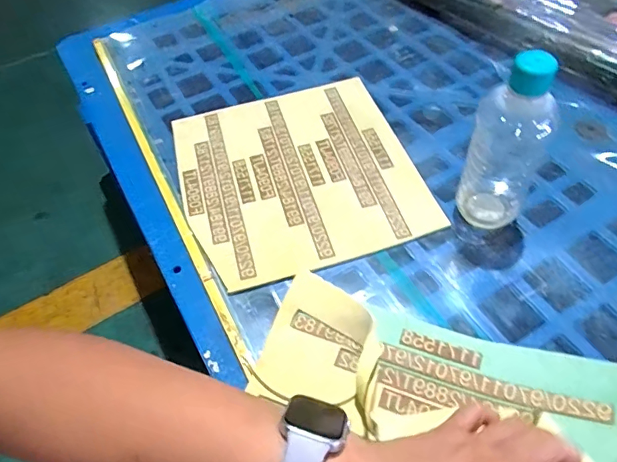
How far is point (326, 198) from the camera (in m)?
0.525
